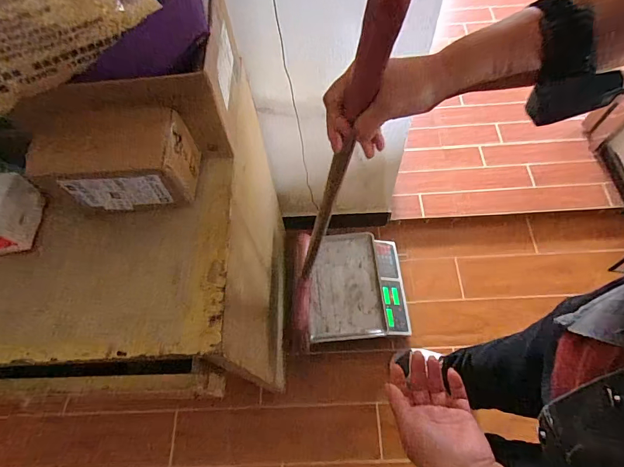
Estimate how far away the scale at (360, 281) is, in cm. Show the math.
Opposite edges: (361, 232), (361, 338)
Physical span: about 34.7 cm
Span in the image = 338 - 232 = 106 px
Focal length: about 380 px
Distance from the camera = focal length * physical span / span in the image = 380 * 34.7 / 106 = 124.4 cm
